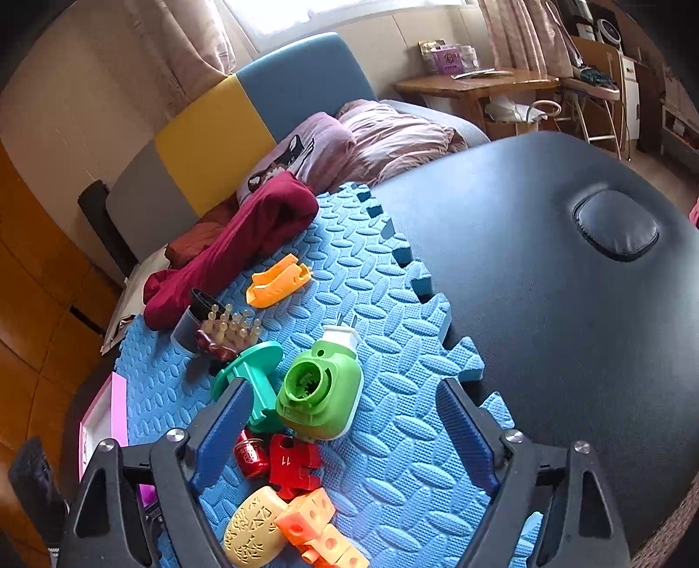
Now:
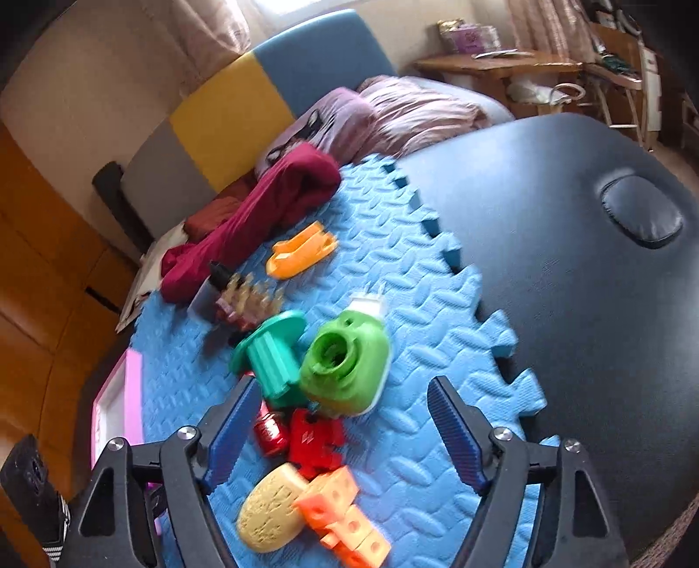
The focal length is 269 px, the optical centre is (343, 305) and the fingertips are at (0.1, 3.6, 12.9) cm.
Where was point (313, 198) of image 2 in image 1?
[290, 227]
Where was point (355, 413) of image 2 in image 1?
[329, 438]
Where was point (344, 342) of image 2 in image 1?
[317, 371]
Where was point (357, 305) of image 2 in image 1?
[329, 335]
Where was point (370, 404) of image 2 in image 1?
[343, 430]
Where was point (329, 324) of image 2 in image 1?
[304, 354]
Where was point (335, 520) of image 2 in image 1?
[313, 537]
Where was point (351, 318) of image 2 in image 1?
[323, 348]
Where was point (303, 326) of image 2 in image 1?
[280, 355]
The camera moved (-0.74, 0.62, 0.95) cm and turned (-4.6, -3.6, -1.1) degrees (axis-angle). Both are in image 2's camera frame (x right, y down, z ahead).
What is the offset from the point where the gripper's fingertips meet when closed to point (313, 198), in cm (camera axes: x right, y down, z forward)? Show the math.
Match in image 1: (290, 227)
Lens distortion: small
Corrected for the turn = (290, 227) rotated by (4.6, 3.6, 1.1) degrees = (308, 203)
Parallax in x = 308 - 313 = -5 px, too small to triangulate
Depth: about 29.8 cm
Right of the camera: about -3.6 cm
Down from the camera: about -12.6 cm
Offset = (right, down, depth) - fingertips = (-3.6, -12.6, 29.8) - (0.1, 3.6, 12.9) = (-3.7, -16.2, 16.9) cm
Is that point where the fingertips would close? no
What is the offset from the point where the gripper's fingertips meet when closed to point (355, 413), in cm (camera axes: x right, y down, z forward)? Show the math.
Match in image 1: (329, 438)
Lens distortion: too large to triangulate
Depth: about 14.8 cm
Right of the camera: about 0.7 cm
Down from the camera: about 6.4 cm
Offset = (right, down, depth) - fingertips = (0.7, 6.4, 14.8) - (0.1, 3.6, 12.9) = (0.6, 2.8, 1.9) cm
Is that point where the fingertips would close? no
